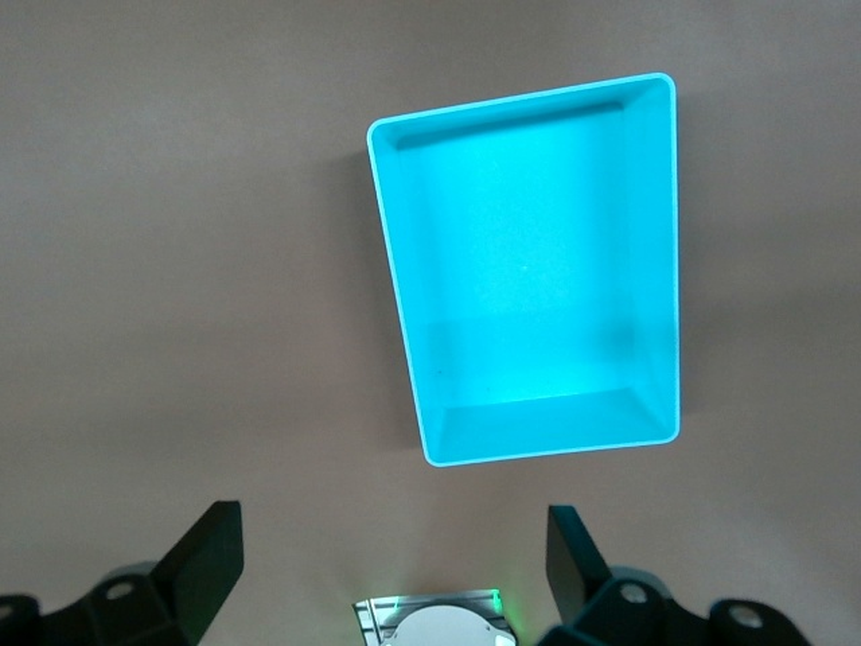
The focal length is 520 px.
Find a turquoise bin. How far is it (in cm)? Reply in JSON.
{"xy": [530, 205], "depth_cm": 51.9}
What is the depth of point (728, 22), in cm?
45.9
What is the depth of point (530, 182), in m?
0.51
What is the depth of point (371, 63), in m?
0.49
